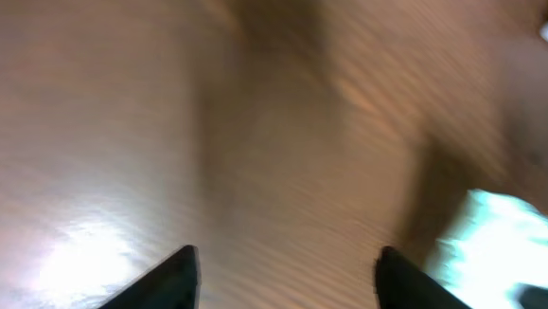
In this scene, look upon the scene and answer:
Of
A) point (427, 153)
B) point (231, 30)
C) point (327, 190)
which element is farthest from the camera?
point (427, 153)

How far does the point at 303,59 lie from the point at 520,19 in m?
0.267

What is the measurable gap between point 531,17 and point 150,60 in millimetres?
399

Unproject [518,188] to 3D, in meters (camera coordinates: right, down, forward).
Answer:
(0.273, 0.038, 0.331)

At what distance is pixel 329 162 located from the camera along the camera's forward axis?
0.257 meters

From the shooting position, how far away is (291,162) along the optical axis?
24.6 cm

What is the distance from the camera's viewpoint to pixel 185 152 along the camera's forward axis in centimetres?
22.2

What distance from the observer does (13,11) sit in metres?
0.189

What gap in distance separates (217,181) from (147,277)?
15.6cm

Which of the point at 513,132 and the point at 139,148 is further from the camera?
the point at 513,132

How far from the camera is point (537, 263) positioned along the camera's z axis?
0.200 meters

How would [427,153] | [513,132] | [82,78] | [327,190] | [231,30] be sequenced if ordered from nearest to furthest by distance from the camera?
[82,78]
[231,30]
[327,190]
[427,153]
[513,132]

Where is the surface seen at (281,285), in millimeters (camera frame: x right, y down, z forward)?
(6, 106, 248)

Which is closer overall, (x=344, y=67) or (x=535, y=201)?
(x=344, y=67)

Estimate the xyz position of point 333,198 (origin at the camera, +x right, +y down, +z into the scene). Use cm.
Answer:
(5.1, 3.7, 25.9)

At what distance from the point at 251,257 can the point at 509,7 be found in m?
0.369

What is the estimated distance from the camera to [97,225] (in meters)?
0.206

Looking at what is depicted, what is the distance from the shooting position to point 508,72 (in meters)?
0.321

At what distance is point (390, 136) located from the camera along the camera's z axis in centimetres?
27.5

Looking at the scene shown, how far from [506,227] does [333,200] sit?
124 millimetres

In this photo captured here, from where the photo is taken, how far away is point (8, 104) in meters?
0.190

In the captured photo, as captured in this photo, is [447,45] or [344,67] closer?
[344,67]

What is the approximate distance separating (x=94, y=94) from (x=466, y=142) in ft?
1.082
